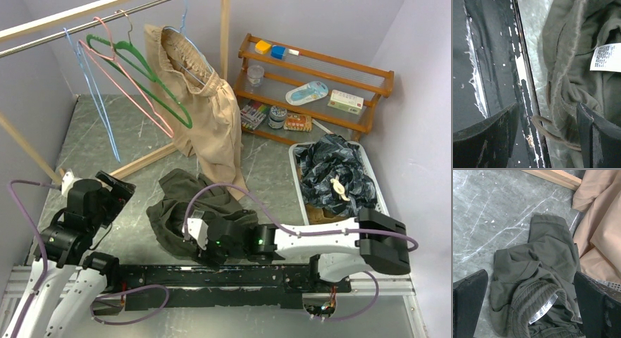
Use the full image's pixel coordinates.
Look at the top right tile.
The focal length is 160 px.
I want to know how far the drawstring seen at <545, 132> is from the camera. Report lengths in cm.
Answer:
20.4
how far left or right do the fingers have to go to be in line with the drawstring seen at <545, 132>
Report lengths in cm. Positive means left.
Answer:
0.5
